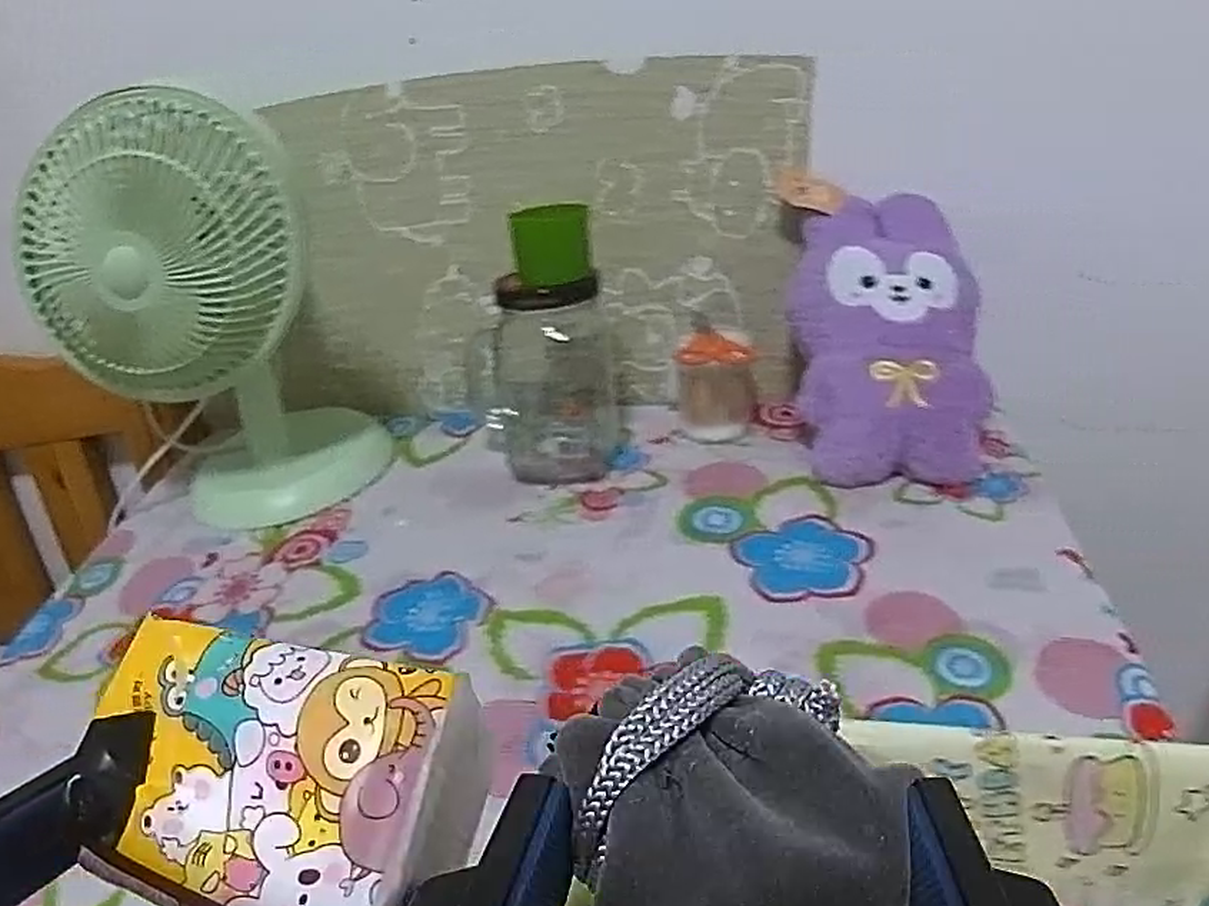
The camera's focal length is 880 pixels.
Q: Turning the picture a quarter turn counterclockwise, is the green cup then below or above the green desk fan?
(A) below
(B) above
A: B
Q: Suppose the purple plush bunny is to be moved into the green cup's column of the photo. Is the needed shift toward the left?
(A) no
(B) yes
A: B
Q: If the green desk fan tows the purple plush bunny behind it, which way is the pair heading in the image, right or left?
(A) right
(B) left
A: B
